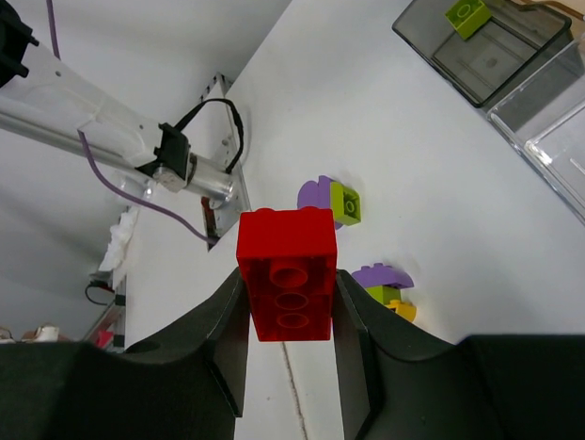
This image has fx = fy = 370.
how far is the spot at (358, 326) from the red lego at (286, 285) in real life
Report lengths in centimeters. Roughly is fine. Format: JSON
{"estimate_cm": 4}
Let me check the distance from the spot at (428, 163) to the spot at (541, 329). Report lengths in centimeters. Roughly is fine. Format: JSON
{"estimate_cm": 19}
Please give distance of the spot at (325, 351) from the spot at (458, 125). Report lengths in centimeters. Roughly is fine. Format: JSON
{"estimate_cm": 28}
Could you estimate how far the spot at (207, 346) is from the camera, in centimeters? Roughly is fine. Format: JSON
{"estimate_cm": 8}
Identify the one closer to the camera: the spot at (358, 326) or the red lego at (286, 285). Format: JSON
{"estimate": "spot at (358, 326)"}
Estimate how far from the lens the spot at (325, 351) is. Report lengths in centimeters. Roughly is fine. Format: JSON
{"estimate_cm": 42}
